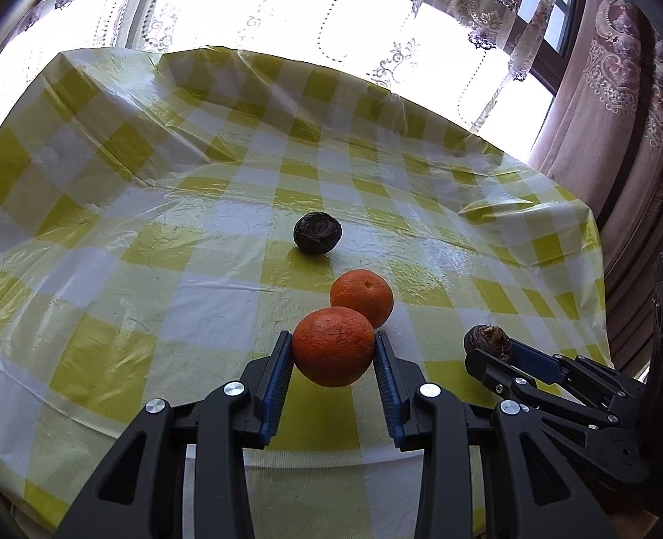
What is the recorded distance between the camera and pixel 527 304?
0.281 meters

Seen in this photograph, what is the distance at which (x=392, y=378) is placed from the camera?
8.1cm

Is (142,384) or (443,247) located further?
(443,247)

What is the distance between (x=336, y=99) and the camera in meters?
0.445

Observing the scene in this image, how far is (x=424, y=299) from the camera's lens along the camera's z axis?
0.225 meters

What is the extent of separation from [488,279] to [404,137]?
370 mm

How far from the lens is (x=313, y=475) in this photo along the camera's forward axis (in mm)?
99

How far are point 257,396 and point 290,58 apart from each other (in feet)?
1.805

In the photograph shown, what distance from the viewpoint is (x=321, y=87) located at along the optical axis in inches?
16.77

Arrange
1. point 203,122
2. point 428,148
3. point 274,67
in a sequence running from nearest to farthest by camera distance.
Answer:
1. point 203,122
2. point 274,67
3. point 428,148

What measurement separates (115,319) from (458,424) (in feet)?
0.581

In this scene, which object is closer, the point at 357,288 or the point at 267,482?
the point at 267,482

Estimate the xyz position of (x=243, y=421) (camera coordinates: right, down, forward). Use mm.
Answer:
(-24, 42, 63)

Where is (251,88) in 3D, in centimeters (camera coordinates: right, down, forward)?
(-14.3, -32.3, 38.5)

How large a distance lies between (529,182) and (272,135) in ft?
1.720

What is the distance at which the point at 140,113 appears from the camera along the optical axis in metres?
0.219

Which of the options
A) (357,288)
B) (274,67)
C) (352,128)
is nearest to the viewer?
(357,288)

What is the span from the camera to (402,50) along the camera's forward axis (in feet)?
1.325

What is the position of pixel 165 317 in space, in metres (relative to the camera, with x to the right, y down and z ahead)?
(-0.101, 0.029, 0.139)

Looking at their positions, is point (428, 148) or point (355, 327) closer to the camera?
point (355, 327)

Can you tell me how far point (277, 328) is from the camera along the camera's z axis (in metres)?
0.161

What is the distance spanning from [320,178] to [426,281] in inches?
8.64

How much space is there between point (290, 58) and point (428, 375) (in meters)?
0.551
